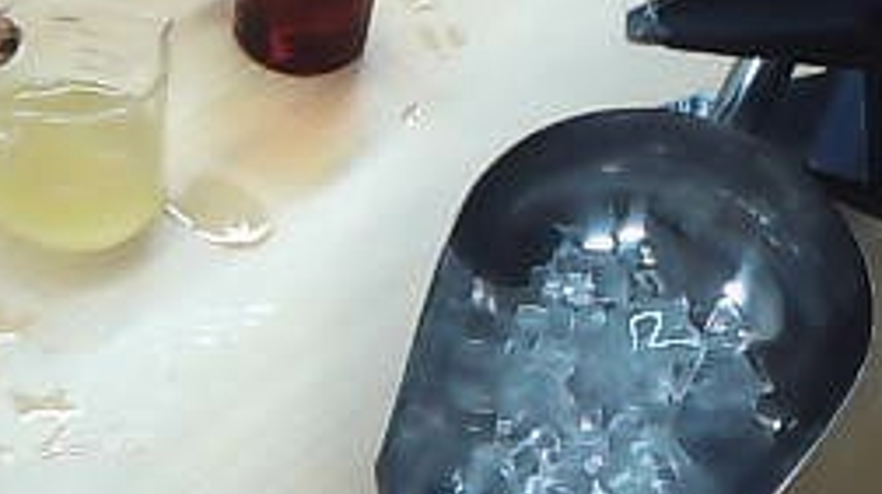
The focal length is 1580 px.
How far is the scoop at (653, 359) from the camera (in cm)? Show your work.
Physical span ≈ 11.8 cm
Edges: (442, 254), (818, 442)
Span in pixels = √((818 - 442)² + (442 - 254)²) = 420 px
Distance from the camera = focal length × physical span / span in pixels = 1580 × 11.8 / 420 = 44.4 cm
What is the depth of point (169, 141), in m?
0.535
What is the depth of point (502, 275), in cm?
46.5
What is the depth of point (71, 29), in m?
0.502
